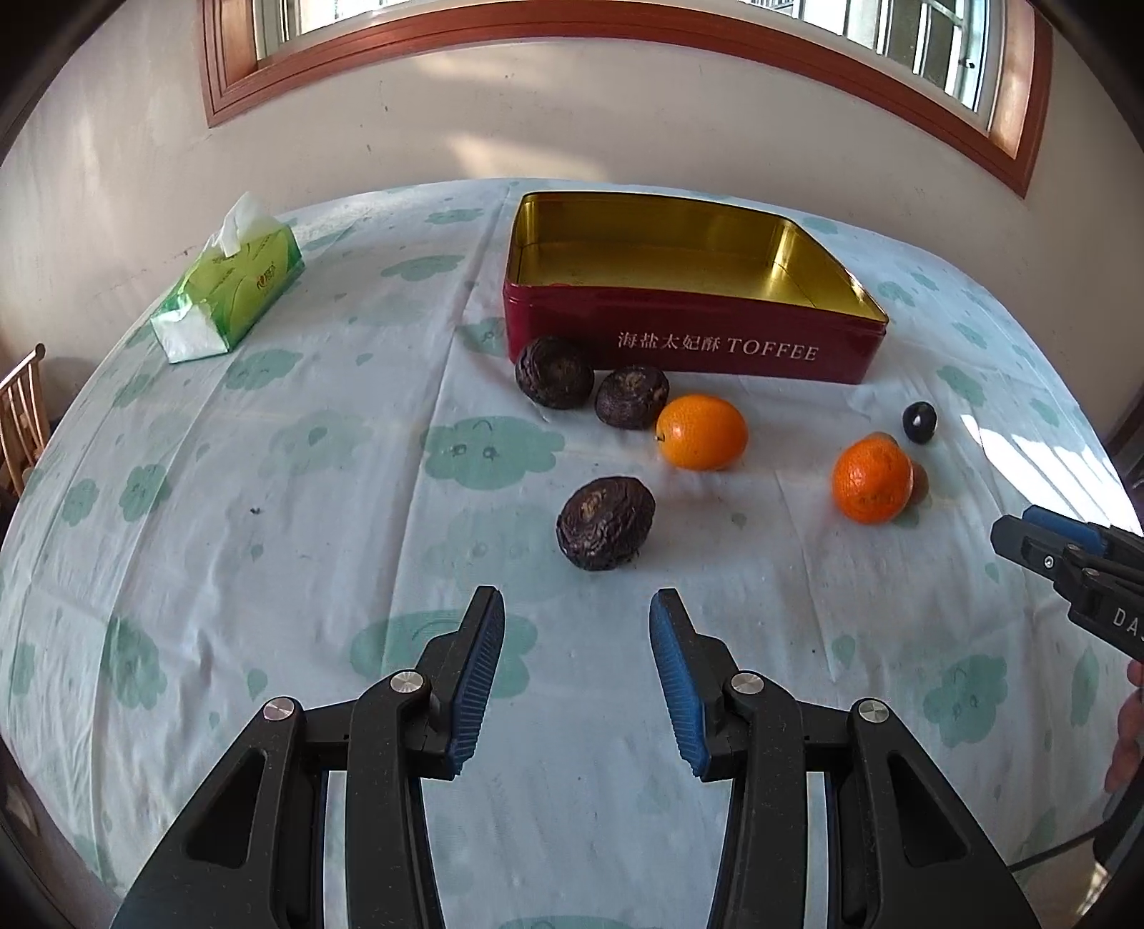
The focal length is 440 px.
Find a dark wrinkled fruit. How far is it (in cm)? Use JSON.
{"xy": [605, 520], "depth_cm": 15.0}
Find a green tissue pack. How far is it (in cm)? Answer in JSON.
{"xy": [252, 259], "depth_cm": 25.9}
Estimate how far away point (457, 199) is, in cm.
42.8
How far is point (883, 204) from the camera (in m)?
0.504
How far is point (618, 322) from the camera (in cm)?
21.2
